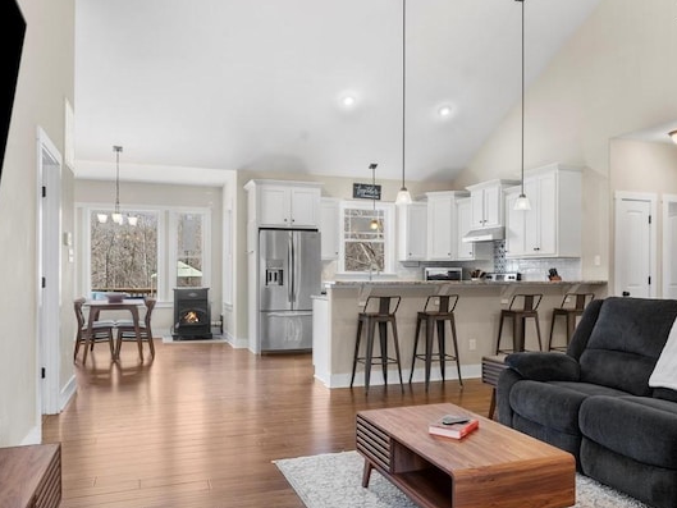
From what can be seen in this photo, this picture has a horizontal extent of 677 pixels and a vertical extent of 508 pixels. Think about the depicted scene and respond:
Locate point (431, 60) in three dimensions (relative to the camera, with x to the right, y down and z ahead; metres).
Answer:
(1.14, -2.35, 6.72)

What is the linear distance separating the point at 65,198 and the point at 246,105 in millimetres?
2856

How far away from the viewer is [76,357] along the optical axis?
274 inches

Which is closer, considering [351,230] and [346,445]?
[346,445]

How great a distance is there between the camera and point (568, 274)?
6.90 meters

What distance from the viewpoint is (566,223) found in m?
6.68

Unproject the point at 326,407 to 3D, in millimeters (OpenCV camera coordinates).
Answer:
(-97, 1296, 4550)

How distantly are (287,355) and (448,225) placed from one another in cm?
330

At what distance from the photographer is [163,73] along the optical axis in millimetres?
6209

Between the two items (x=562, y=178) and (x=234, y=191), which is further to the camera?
(x=234, y=191)

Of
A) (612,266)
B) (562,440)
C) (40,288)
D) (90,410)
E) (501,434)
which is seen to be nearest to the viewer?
(501,434)

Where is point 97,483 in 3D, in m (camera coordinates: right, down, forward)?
(-1.31, 1.25, 2.91)

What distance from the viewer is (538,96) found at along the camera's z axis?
7455 mm

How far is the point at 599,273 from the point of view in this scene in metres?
6.54

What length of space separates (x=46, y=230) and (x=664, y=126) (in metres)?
6.10

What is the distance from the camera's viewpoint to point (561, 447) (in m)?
3.09

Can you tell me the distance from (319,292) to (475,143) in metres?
3.33

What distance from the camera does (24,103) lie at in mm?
3158

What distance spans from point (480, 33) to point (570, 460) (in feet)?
18.1

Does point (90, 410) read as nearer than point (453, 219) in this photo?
Yes

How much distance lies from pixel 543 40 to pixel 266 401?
5471mm

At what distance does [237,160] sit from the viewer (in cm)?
802

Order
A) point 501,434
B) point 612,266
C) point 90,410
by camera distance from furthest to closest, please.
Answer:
point 612,266 → point 90,410 → point 501,434
